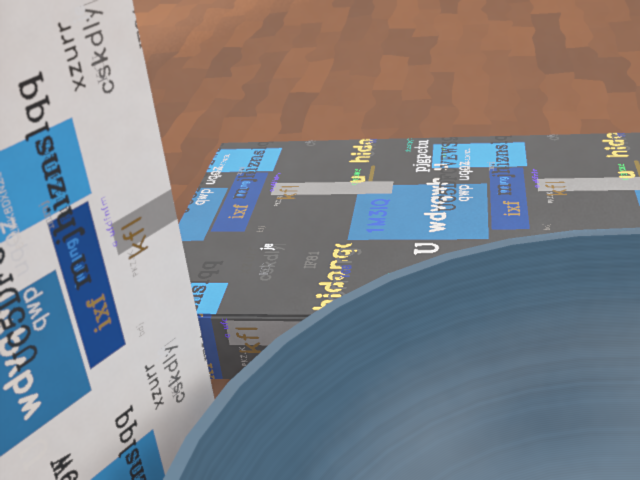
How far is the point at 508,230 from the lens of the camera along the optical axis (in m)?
0.303

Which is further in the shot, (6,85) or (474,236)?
(474,236)

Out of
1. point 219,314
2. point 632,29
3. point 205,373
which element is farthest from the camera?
point 632,29

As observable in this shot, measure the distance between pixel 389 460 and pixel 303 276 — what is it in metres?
0.089

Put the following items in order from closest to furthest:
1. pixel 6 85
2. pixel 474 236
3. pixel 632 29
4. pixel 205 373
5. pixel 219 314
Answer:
pixel 6 85 → pixel 205 373 → pixel 219 314 → pixel 474 236 → pixel 632 29

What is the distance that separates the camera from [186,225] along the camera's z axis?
0.327 m

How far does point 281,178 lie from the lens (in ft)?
1.154

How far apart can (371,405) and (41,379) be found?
85 millimetres

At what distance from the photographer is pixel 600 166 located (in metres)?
0.335

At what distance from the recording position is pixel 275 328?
0.276 meters

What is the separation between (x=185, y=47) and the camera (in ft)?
1.897

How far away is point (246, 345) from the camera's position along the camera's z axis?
28.2 centimetres

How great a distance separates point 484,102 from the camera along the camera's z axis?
459 millimetres

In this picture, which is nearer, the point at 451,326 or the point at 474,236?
the point at 451,326

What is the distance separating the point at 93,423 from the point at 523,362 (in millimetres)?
112

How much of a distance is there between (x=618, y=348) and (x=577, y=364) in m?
0.011

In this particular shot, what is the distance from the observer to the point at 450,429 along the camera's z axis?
22.3 centimetres

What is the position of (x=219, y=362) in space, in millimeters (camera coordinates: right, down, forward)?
(-32, 39, 287)

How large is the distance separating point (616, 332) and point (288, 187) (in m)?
0.152

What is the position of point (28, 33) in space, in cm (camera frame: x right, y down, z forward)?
(-4.5, -3.2, 13.9)

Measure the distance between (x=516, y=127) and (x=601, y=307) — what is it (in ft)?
0.708

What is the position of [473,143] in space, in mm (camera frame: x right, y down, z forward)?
(62, -39, 362)
